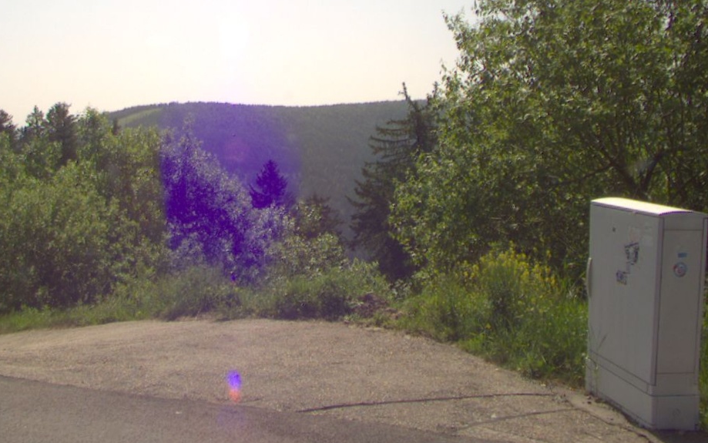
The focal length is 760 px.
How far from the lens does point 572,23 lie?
10889 millimetres

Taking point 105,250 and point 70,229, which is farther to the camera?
point 105,250

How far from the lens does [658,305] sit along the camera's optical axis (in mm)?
5033

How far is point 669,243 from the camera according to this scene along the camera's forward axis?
4.98 m

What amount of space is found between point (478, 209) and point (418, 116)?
49.0 metres

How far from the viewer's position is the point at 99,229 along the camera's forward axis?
48.0 feet

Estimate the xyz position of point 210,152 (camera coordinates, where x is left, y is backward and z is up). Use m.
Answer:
(3.71, -19.16, 1.71)

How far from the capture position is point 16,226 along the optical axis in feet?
46.1

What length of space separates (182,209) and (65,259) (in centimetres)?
431

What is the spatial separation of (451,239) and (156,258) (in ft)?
21.1

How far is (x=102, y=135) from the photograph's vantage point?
18.1 metres

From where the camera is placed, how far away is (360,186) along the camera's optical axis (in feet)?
193

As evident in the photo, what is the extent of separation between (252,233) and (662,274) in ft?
49.9

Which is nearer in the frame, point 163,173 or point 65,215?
point 65,215

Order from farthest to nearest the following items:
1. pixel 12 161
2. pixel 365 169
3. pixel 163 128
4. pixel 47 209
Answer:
pixel 365 169 → pixel 12 161 → pixel 163 128 → pixel 47 209

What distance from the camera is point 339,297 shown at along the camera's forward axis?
867 centimetres

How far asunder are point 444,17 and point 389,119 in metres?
48.5

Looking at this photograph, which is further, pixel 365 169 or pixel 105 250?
pixel 365 169

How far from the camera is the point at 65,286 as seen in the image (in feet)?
48.6

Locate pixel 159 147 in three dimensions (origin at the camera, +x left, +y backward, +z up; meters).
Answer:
(4.95, -18.61, 1.79)

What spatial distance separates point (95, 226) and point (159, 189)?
15.4 feet

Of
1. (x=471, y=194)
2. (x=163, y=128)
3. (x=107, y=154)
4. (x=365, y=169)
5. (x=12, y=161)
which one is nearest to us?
(x=471, y=194)

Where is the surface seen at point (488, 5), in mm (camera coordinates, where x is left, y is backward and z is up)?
(-1790, -10541, 2833)
